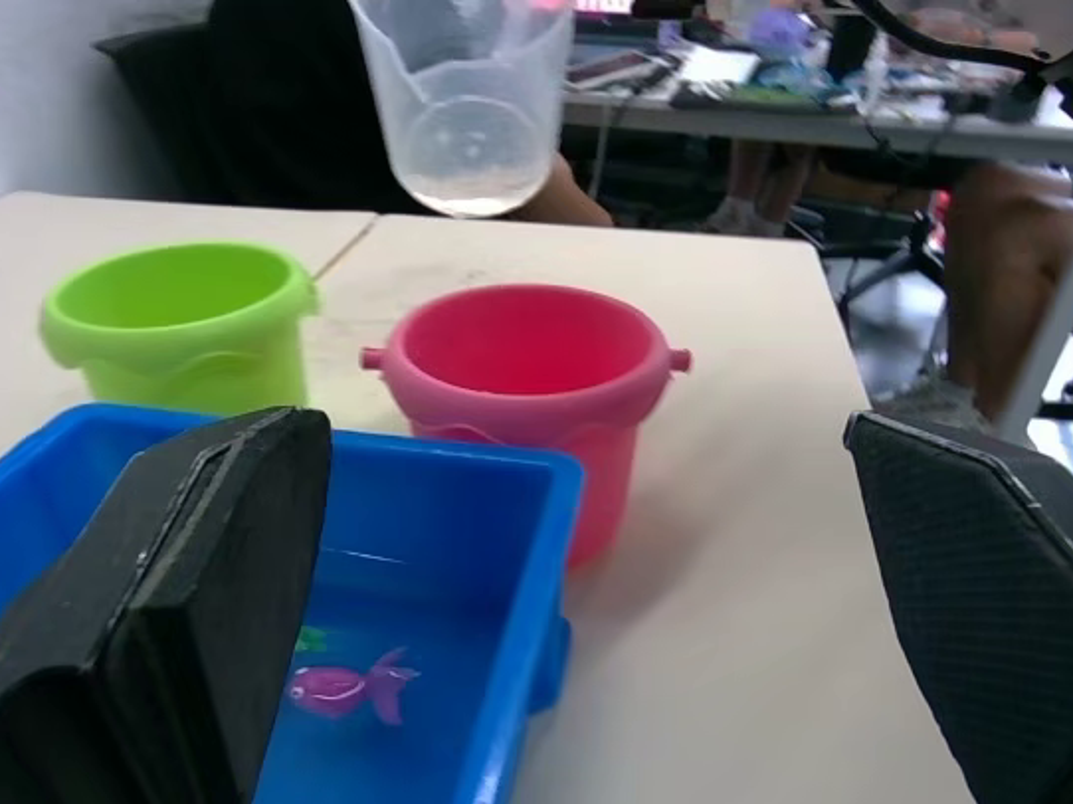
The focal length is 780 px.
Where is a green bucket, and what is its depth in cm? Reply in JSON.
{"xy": [224, 335], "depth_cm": 32.3}
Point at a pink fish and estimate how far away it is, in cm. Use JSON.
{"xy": [331, 692], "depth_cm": 25.5}
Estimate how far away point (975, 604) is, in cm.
7.3
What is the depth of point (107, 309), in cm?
36.9
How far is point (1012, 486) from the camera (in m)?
0.070
